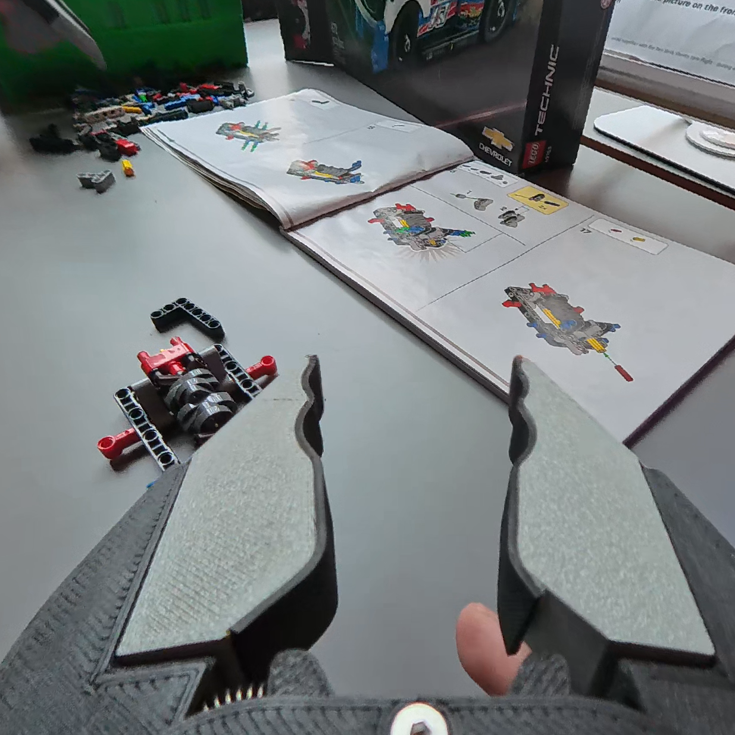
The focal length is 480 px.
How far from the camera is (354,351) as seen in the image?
0.270m

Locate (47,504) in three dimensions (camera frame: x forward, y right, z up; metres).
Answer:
(0.214, -0.132, -0.059)

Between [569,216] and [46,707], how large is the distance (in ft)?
1.256

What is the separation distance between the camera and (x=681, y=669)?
5.3 centimetres

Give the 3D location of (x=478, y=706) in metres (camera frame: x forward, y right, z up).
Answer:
(0.048, 0.012, -0.037)

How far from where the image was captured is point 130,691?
0.057m

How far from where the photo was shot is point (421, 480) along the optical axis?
0.206 meters

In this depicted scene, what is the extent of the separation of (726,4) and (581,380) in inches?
12.40

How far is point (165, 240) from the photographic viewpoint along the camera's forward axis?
1.195ft

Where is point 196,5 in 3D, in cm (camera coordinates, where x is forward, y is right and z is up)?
(60.2, -18.4, 40.3)

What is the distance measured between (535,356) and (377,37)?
17.91 inches

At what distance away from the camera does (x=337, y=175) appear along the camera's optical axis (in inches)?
16.18

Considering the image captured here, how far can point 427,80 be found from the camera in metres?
0.486

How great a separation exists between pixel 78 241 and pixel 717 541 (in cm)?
41.0

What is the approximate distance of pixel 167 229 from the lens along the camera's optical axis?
1.235 feet

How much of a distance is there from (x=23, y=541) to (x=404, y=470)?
15.5 cm

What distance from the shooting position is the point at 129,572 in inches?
2.87
